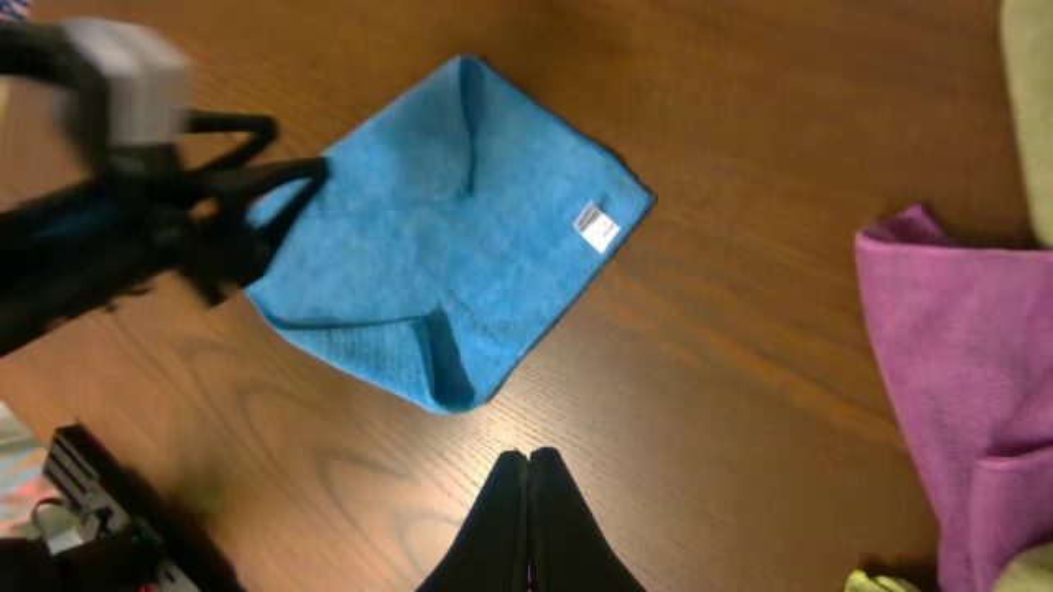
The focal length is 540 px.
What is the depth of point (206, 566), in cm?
52.0
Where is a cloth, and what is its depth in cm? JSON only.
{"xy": [436, 262], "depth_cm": 42.0}
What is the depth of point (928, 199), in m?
0.29
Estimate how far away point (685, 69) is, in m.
0.34
